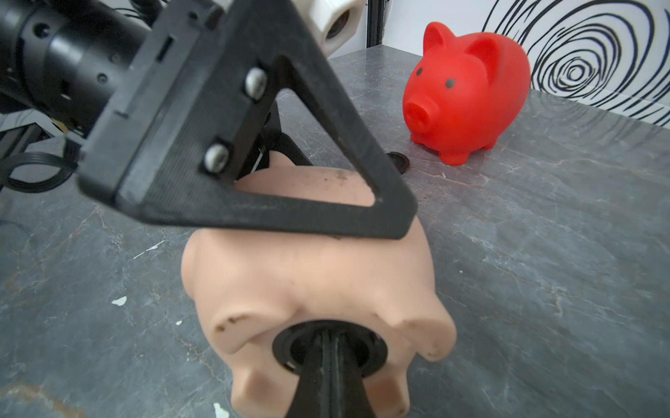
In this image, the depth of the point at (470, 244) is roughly 0.188 meters.
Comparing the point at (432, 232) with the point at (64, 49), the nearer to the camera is the point at (64, 49).
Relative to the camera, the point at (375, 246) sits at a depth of 0.080 meters.
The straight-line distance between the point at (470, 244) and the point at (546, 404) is 0.095 meters.
